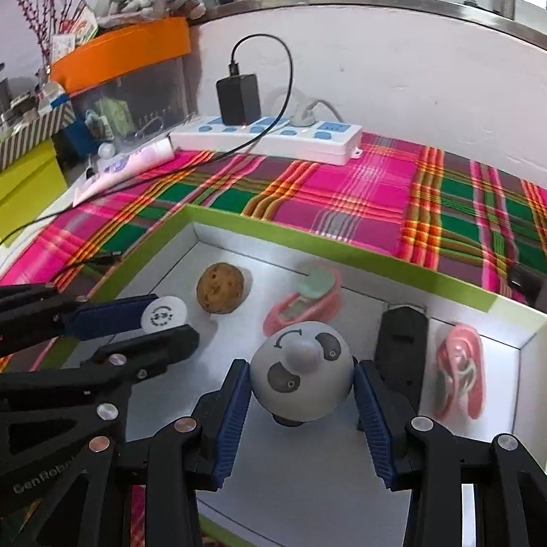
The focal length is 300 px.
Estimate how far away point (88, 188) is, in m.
0.28
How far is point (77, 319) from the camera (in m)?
0.11
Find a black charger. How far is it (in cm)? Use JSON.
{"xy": [238, 100], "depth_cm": 29.7}
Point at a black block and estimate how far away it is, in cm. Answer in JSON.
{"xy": [401, 351], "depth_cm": 12.8}
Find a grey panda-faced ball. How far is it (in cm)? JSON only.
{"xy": [302, 370], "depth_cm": 11.0}
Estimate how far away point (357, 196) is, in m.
0.25
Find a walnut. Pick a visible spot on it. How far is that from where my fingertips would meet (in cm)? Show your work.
Where the fingertips would meet: at (302, 374), depth ≈ 12.9 cm
Walnut: at (221, 288), depth ≈ 15.6 cm
Forward = object depth - fingertip depth = 15.6 - 12.9 = 2.7 cm
Right of the fingertips ≈ -4.3 cm
Down from the fingertips ≈ -3.9 cm
Straight-line distance = √(forward² + right² + down²) = √(2.7² + (-4.3)² + (-3.9)²) = 6.4 cm
